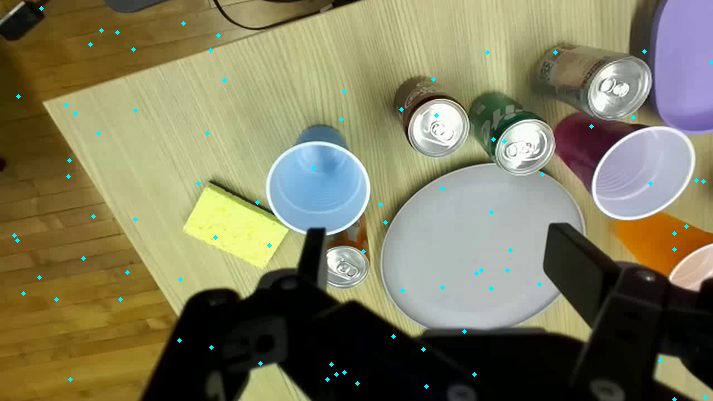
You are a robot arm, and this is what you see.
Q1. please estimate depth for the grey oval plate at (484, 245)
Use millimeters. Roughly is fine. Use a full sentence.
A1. The camera depth at the grey oval plate at (484, 245) is 532 mm.

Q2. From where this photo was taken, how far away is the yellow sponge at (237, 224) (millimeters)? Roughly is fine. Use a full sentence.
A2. Along the camera's viewing axis, the yellow sponge at (237, 224) is 489 mm out.

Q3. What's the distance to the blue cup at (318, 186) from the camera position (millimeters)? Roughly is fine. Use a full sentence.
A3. The distance from the camera to the blue cup at (318, 186) comes out to 455 mm.

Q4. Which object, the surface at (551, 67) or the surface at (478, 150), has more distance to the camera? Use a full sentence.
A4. Looking at the surface at (551, 67) and the surface at (478, 150), the one further back is the surface at (478, 150).

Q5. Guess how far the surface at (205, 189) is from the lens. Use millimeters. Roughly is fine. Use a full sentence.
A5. The estimated depth of the surface at (205, 189) from the camera is 470 mm.

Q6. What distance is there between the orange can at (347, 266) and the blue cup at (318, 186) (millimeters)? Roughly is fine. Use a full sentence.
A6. A straight line from the orange can at (347, 266) to the blue cup at (318, 186) would be 99 mm long.

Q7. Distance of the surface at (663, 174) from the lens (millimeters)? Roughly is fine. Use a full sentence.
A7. In this image, the depth of the surface at (663, 174) is roughly 391 mm.

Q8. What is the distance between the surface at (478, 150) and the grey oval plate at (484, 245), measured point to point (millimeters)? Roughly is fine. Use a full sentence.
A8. Going straight from the surface at (478, 150) to the grey oval plate at (484, 245) covers 130 mm.

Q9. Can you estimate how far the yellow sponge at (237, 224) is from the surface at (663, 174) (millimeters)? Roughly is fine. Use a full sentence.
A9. Going straight from the surface at (663, 174) to the yellow sponge at (237, 224) covers 451 mm.

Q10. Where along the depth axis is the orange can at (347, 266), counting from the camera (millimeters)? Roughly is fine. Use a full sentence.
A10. From where the picture was taken, the orange can at (347, 266) is about 413 mm away.

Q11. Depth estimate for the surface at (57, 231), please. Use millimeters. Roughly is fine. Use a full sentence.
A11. Measured from the camera, the surface at (57, 231) is 1453 mm away.

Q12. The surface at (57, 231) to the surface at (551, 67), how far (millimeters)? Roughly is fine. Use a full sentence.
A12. The vector from the surface at (57, 231) to the surface at (551, 67) has a length of 1658 mm.

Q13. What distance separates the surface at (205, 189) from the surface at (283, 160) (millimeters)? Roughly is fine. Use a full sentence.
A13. A straight line from the surface at (205, 189) to the surface at (283, 160) would be 142 mm long.

